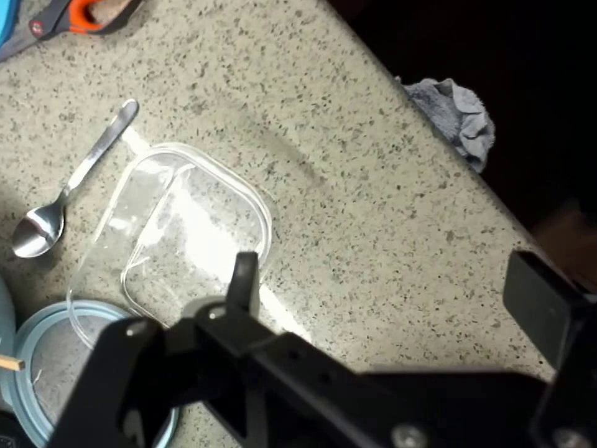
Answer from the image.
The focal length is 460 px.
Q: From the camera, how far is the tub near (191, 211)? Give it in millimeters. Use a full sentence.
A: Measured from the camera, the tub near (191, 211) is 413 millimeters away.
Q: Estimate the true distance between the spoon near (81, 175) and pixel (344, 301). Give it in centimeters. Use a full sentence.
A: The 3D distance between the spoon near (81, 175) and pixel (344, 301) comes to 26.9 centimeters.
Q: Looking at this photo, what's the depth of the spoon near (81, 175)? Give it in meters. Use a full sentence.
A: The distance from the camera to the spoon near (81, 175) is 0.427 meters.
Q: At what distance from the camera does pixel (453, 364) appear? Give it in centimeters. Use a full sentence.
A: Seen from the camera, pixel (453, 364) lies at a depth of 38.6 centimeters.
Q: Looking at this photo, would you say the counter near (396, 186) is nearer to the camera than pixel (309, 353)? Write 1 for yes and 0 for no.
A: 0
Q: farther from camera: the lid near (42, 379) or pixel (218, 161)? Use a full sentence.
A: From the camera's viewpoint, the farther of the lid near (42, 379) and pixel (218, 161) is the lid near (42, 379).
